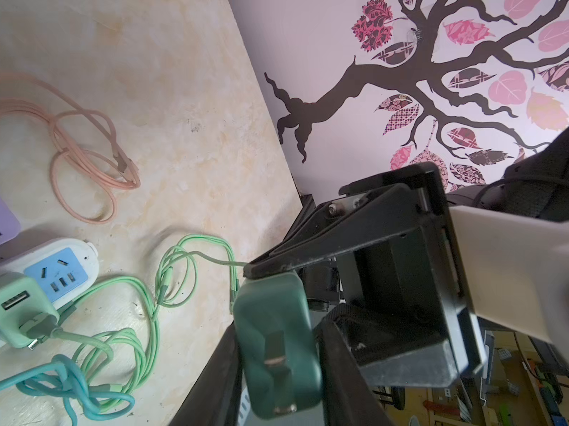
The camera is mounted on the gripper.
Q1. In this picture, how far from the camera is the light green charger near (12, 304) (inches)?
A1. About 6.0 in

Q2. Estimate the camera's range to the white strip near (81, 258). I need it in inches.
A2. About 8.7 in

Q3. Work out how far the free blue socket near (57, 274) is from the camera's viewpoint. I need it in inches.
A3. About 8.1 in

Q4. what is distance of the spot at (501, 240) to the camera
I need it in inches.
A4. About 4.0 in

